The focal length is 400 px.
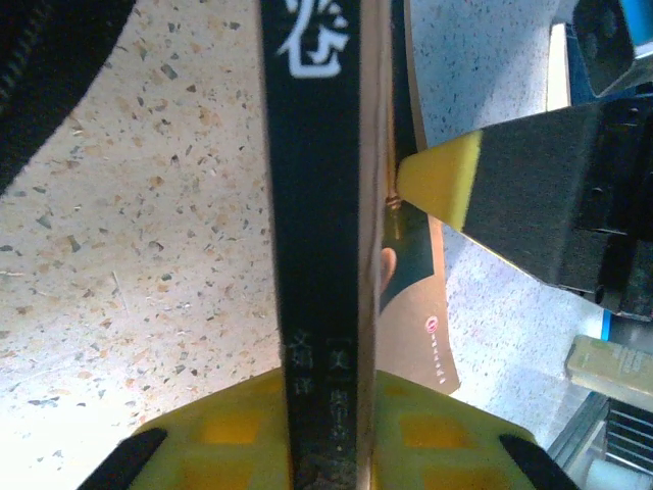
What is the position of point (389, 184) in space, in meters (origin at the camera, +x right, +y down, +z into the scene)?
(0.026, -0.025, 0.163)

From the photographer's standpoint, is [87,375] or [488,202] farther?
[488,202]

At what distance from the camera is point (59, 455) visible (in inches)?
4.36

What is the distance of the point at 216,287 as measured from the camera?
13.6cm

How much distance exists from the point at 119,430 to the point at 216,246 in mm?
64

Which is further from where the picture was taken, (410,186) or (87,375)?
(410,186)

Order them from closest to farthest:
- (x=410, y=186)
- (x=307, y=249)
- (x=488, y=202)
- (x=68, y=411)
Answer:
(x=307, y=249), (x=68, y=411), (x=488, y=202), (x=410, y=186)

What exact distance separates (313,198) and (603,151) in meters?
0.123

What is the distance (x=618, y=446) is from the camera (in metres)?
0.558

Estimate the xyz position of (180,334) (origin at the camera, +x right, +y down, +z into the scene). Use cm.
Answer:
(-4.8, 2.9, 12.9)

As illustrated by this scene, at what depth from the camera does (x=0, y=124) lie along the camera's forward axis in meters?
0.093

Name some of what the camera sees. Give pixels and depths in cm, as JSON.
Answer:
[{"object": "book", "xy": [316, 203], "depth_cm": 4.9}]

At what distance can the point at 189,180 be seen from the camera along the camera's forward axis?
12.5cm

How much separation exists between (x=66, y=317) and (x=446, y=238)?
184mm

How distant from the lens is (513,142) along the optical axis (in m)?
0.130

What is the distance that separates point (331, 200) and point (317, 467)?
0.139ft

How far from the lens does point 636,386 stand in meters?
0.363

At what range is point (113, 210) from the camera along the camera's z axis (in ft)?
0.366
